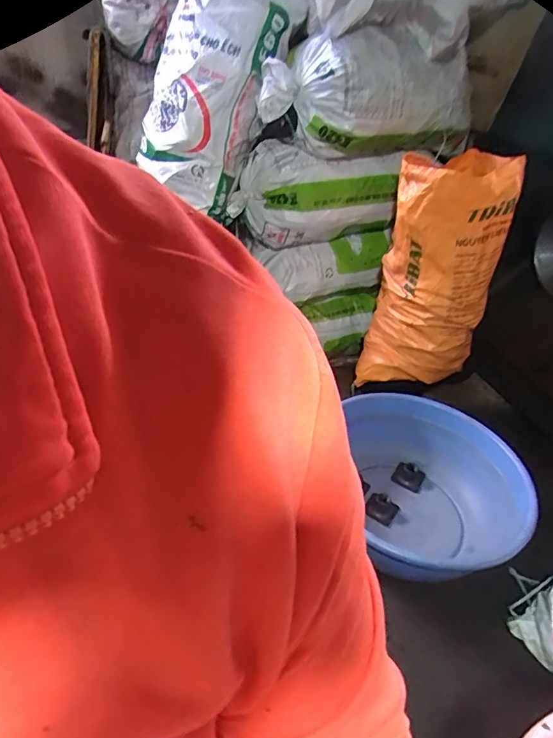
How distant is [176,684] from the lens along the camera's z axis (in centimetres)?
15.3

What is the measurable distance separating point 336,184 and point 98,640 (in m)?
1.704

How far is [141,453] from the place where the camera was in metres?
0.147

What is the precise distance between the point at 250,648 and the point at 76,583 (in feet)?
0.235

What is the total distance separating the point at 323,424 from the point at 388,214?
1.756m

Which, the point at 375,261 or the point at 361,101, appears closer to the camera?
the point at 361,101

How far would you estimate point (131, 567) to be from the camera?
14.7cm

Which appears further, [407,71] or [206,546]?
[407,71]

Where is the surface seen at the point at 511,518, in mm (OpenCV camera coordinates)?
(675, 430, 1421)

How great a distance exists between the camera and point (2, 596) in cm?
13.4

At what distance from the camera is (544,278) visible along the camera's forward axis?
85.96 inches

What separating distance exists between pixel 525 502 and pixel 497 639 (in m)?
0.375

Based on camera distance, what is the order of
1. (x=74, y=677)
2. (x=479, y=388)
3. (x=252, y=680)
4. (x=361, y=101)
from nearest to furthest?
1. (x=74, y=677)
2. (x=252, y=680)
3. (x=361, y=101)
4. (x=479, y=388)

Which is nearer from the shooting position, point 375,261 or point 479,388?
point 375,261

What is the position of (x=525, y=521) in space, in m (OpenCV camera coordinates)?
(0.704, 0.432, 1.398)

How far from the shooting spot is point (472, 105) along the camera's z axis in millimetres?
2115

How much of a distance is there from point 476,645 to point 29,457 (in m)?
1.534

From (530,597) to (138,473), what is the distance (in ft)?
4.921

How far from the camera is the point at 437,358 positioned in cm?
168.7

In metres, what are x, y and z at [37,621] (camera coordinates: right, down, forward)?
(-0.068, 0.071, 0.139)

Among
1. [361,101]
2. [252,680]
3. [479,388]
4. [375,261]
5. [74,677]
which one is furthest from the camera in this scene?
[479,388]

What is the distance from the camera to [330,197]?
166.0cm

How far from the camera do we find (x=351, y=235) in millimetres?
1862
